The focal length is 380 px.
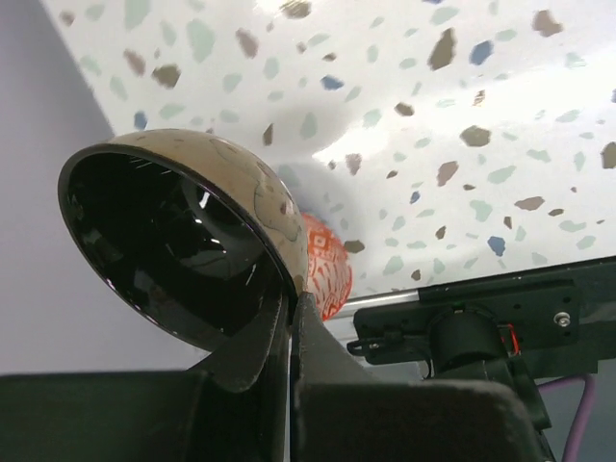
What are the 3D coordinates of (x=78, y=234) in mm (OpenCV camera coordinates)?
(-95, 0, 149)

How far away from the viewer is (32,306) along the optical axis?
0.866 feet

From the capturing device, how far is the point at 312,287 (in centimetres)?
26.0

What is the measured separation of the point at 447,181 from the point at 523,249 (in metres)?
0.094

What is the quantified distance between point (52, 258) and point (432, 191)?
0.304m

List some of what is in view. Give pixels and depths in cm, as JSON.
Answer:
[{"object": "dark brown-black bowl", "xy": [172, 241], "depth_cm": 18.1}]

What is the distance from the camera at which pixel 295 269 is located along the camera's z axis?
5.13 inches

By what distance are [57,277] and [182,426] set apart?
1.034 feet

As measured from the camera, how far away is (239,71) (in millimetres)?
286

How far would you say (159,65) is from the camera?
0.292 meters

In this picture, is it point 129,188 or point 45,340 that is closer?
point 129,188

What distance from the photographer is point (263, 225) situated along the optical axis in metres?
0.117

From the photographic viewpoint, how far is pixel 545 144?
278 mm

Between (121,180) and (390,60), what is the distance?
0.664 feet

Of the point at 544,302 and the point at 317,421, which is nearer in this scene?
the point at 317,421

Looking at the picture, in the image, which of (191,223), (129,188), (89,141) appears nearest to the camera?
(129,188)

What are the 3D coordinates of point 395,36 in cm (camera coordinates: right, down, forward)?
(5.6, -13.7, 25.8)

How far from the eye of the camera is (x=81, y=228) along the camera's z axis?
0.149 meters
